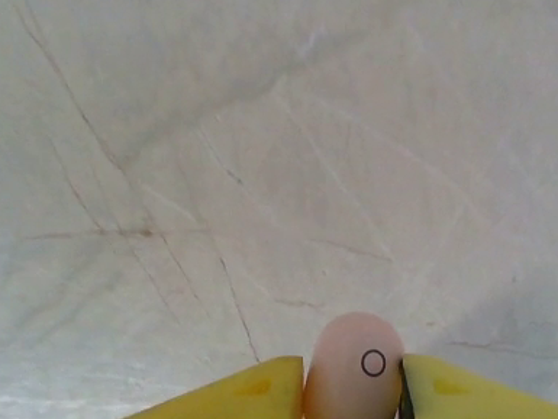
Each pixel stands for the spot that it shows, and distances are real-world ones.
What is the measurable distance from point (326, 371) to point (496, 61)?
0.330 feet

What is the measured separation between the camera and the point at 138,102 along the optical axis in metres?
0.13

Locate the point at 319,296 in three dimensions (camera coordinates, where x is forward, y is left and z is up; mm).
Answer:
(148, -11, -22)

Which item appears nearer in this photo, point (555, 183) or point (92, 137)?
point (92, 137)

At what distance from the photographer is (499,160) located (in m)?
0.15

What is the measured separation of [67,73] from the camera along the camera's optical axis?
0.403ft

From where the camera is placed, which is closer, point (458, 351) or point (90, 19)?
point (90, 19)

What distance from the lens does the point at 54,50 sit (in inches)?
4.78

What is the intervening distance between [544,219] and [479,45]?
0.06m

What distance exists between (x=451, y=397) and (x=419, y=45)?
9.4cm

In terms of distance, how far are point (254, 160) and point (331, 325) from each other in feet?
0.18

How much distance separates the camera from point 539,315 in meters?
0.17

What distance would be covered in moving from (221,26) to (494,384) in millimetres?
93

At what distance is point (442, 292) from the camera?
156 mm

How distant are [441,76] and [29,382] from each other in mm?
121

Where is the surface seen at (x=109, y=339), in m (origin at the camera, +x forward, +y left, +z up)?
(0.138, 0.038, -0.030)

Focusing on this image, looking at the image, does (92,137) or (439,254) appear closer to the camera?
(92,137)

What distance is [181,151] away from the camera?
13.2cm

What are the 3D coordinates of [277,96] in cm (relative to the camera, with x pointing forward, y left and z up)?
(13.4, 0.0, 2.7)

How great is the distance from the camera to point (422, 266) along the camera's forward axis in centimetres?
15.3

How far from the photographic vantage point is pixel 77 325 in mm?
135
